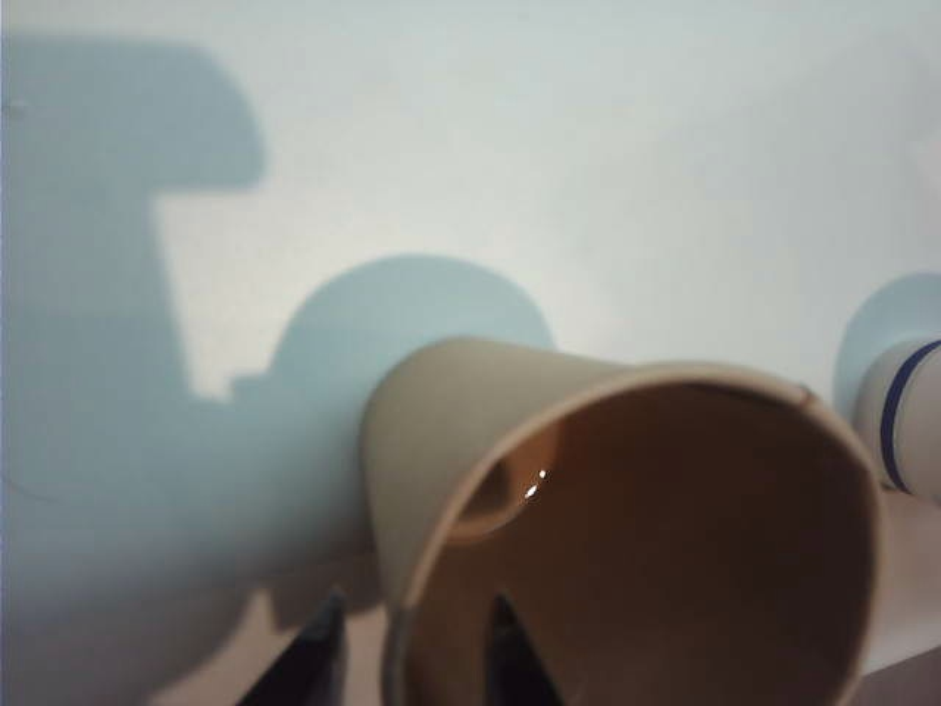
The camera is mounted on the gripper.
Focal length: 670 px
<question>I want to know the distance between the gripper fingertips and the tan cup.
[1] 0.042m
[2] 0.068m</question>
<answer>[2]</answer>
